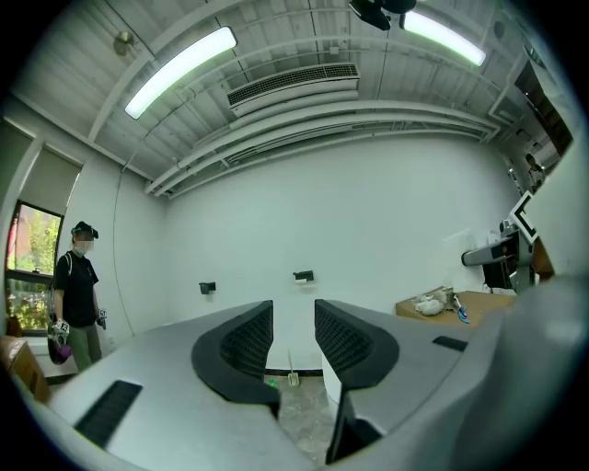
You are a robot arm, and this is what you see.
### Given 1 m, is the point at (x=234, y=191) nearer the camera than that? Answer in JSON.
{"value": false}

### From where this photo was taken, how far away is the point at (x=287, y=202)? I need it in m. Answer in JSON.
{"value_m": 1.53}

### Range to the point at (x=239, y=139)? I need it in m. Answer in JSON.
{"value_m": 1.43}

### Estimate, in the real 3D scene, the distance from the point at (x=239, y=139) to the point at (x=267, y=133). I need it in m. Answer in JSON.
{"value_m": 0.37}

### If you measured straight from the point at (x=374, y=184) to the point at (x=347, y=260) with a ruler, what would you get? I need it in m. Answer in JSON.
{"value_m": 0.90}

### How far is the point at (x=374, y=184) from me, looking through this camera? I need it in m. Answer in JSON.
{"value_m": 1.37}

